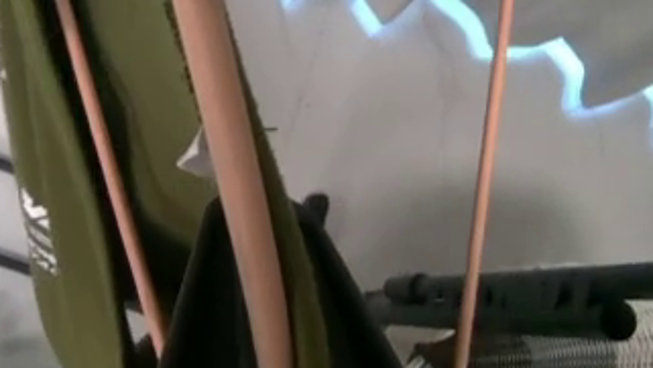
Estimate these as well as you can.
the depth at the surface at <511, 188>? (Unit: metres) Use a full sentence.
Looking through the camera, the surface at <511, 188> is about 1.26 m away.

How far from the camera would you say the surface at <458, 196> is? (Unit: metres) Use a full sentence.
The camera is separated from the surface at <458, 196> by 1.23 m.

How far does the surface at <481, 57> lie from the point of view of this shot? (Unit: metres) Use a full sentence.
The depth of the surface at <481, 57> is 1.28 m.

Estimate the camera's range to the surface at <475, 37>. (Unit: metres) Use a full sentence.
The range from the camera to the surface at <475, 37> is 1.27 m.

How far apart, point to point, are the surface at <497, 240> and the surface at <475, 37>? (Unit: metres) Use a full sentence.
The surface at <497, 240> and the surface at <475, 37> sit about 0.37 m from each other.

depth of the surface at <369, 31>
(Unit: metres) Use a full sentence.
From the viewpoint of this photo, the surface at <369, 31> is 1.22 m away.

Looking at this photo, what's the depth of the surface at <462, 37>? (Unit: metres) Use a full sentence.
Looking through the camera, the surface at <462, 37> is about 1.27 m away.

